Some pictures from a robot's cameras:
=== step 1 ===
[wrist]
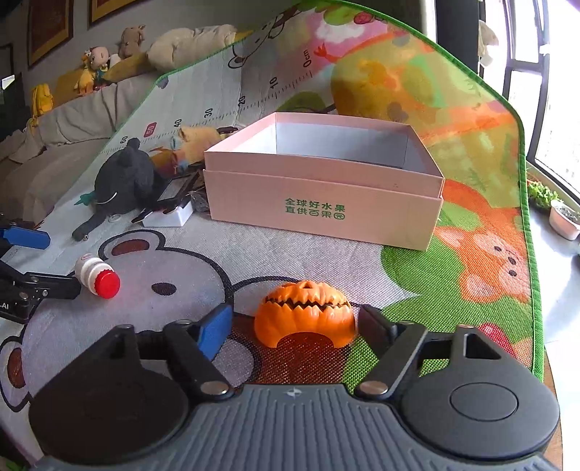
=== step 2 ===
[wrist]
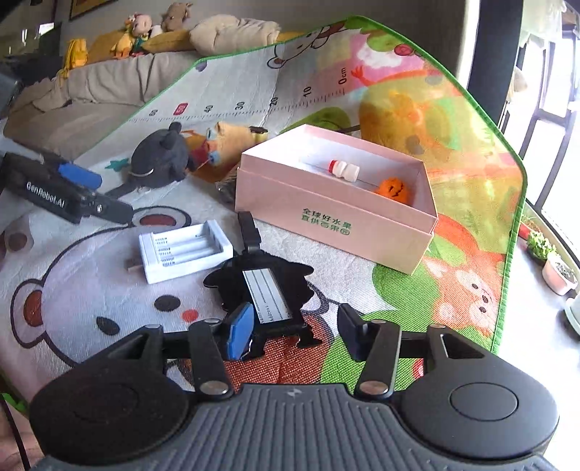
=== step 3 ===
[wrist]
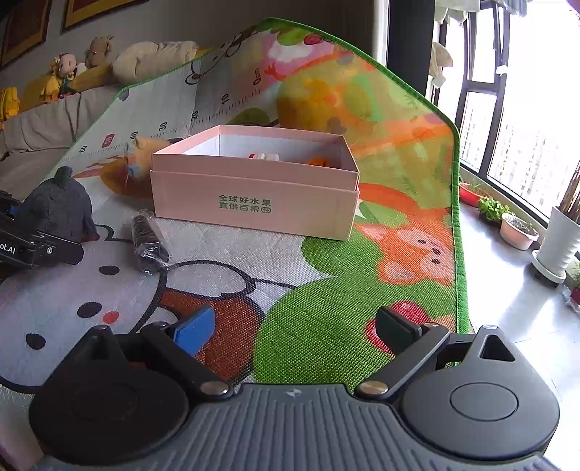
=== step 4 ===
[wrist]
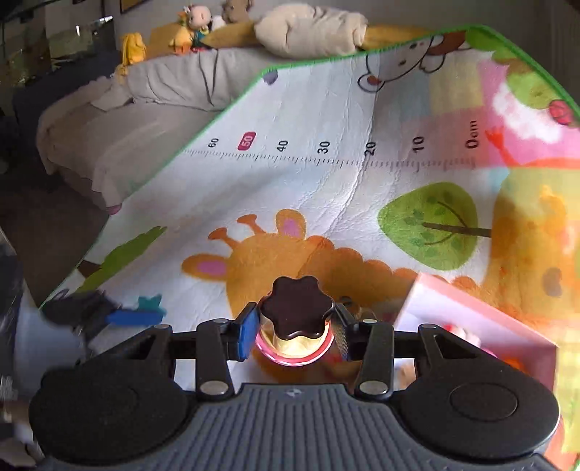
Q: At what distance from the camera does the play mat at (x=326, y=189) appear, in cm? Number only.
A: 46
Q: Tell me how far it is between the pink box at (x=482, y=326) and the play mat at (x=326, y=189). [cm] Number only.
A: 33
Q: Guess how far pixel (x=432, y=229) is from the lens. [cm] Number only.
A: 36
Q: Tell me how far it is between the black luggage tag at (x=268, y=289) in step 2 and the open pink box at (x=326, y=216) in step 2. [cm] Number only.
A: 9
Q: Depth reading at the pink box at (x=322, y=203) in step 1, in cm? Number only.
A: 21
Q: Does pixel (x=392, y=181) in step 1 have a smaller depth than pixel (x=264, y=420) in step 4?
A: No.
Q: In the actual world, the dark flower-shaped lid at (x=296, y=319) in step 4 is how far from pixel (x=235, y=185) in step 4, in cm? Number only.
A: 45
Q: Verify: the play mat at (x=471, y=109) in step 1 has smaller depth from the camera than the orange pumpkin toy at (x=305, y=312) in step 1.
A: No.
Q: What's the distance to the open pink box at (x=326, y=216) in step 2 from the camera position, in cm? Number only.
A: 25
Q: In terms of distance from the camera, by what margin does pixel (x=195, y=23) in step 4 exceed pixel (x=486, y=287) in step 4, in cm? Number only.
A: 66
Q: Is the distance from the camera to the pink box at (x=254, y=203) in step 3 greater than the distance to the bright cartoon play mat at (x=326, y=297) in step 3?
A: Yes.
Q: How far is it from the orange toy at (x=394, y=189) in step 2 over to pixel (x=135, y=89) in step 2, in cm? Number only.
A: 148
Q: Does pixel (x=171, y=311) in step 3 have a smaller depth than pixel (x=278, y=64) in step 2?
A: Yes.
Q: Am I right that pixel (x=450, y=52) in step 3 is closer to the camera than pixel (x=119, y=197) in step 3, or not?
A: No.
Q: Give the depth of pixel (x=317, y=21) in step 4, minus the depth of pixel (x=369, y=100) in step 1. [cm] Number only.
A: 27
